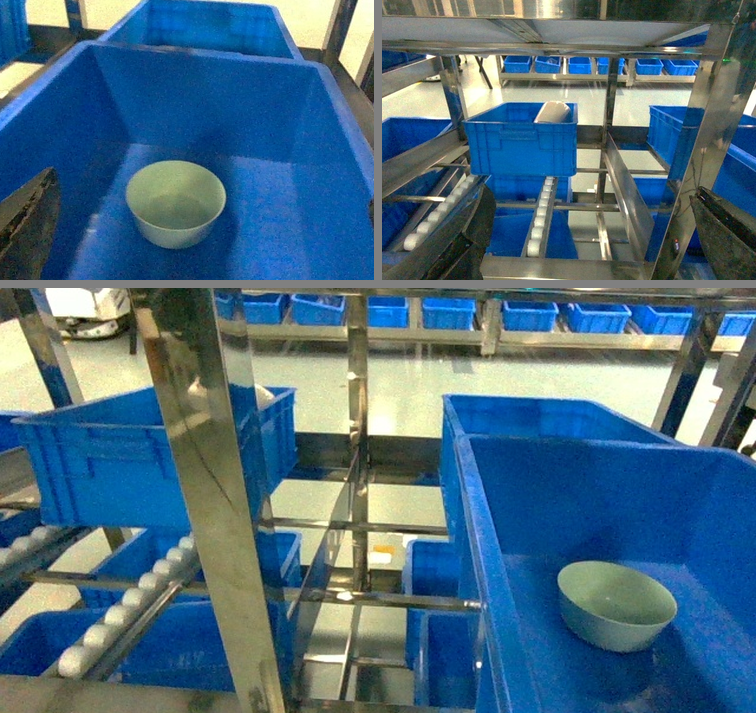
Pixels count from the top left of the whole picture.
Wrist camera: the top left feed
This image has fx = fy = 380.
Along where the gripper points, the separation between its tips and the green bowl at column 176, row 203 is 28.5 cm.
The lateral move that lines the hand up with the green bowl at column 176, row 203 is 2.1 cm left.
